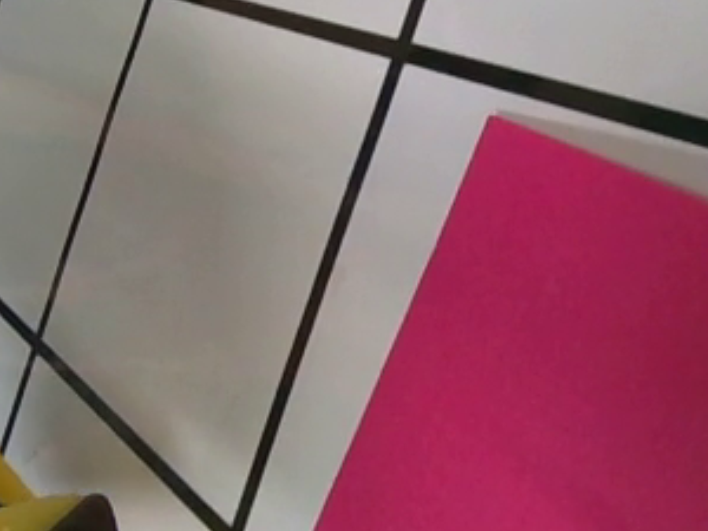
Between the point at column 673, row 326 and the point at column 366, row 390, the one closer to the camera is the point at column 673, row 326.
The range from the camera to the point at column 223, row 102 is 213mm.
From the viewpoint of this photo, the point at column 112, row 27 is 258mm away.
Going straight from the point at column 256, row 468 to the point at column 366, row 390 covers 33mm.
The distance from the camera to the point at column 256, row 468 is 187mm.
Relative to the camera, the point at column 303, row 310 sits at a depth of 183mm.
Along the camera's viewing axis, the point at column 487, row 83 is 156mm out.
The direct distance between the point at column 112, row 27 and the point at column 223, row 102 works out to 64mm.
